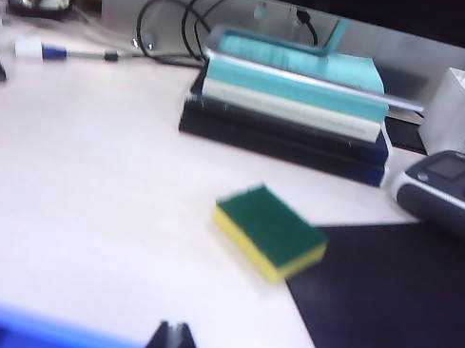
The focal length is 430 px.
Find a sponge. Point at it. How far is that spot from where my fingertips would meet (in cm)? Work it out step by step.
Where the fingertips would meet: at (174, 330), depth ≈ 9.5 cm
Sponge: at (279, 241), depth ≈ 42.0 cm
Forward = object depth − fingertip depth = 42.0 − 9.5 = 32.5 cm
Right of the fingertips ≈ 7.0 cm
Down from the fingertips ≈ 4.5 cm
Total distance = √(forward² + right² + down²) = √(32.5² + 7.0² + 4.5²) = 33.5 cm
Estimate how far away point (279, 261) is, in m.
0.400
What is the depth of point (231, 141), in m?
0.599
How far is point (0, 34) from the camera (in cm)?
75.1
